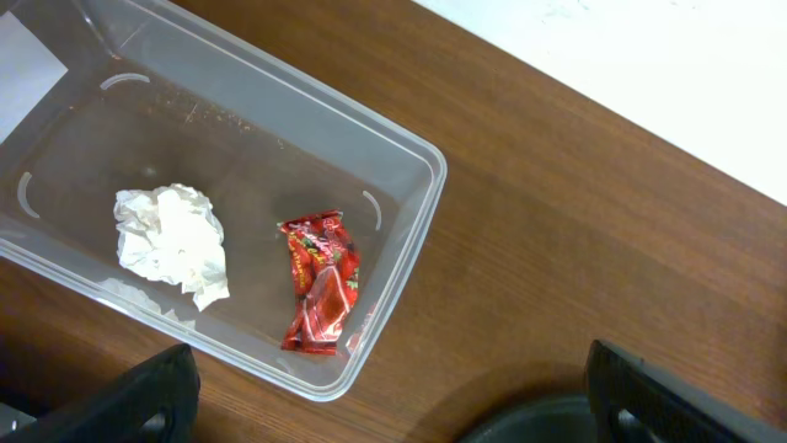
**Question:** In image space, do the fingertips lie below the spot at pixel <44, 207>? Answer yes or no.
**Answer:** Yes.

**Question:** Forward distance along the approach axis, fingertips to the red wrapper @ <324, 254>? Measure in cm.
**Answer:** Roughly 20.7 cm.

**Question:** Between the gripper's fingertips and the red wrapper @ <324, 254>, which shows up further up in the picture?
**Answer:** The red wrapper @ <324, 254>.

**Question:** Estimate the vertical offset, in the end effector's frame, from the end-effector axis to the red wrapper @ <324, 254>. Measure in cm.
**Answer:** 9.2 cm down.

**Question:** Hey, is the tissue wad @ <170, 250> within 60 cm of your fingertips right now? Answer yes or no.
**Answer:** Yes.

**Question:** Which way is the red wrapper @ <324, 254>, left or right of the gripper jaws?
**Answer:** Left.

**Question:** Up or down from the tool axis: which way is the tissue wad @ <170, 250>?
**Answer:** Down.

